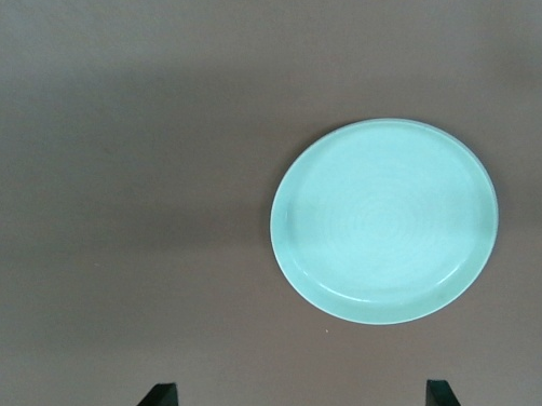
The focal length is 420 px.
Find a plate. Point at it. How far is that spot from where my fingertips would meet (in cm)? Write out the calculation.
Where the fingertips would meet: pixel (304, 389), depth: about 16.4 cm
Plate: pixel (383, 218), depth: about 35.1 cm
Ahead = object depth - fingertip depth = 35.1 - 16.4 = 18.7 cm
Right of the fingertips: about 5.5 cm
Down from the fingertips: about -7.3 cm
Total distance = sqrt(ahead^2 + right^2 + down^2) = sqrt(18.7^2 + 5.5^2 + (-7.3)^2) = 20.8 cm
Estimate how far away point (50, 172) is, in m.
0.337
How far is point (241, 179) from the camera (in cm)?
33.9
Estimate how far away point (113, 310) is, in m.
0.398
